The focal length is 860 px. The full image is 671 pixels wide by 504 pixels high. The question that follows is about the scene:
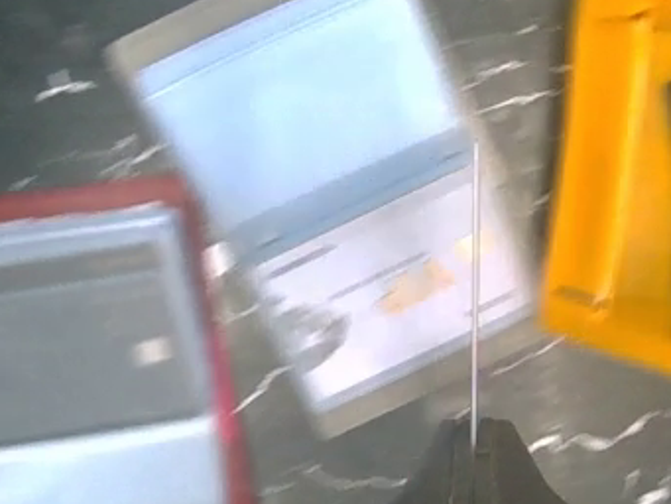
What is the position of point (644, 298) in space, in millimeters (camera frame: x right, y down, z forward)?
(116, 17, 306)

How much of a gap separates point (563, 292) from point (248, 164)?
11.6cm

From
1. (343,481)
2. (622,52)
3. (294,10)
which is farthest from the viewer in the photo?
(343,481)

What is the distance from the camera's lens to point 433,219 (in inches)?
12.04

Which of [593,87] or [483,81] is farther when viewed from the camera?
[483,81]

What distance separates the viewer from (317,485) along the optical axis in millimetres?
333

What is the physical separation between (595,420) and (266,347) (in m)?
0.130

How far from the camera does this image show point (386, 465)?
330 millimetres

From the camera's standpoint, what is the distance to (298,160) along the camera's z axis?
0.304 meters

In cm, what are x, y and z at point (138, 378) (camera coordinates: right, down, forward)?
(-6.9, 4.6, 32.0)

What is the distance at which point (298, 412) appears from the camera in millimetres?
331

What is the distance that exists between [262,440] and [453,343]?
3.32 inches

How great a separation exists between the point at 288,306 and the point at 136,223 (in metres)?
0.059

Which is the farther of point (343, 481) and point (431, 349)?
point (343, 481)

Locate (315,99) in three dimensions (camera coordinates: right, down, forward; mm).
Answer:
(-5, -51, 296)

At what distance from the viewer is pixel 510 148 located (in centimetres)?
31.2

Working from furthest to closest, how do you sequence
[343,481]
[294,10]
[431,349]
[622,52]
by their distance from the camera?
[343,481]
[431,349]
[294,10]
[622,52]

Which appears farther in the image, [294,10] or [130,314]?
[130,314]

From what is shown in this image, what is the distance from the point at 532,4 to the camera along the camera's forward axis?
12.07 inches

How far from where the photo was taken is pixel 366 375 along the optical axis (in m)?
0.315

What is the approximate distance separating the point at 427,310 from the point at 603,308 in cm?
6.6

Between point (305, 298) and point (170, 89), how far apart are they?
0.083 metres

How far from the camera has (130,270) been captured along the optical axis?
1.030ft
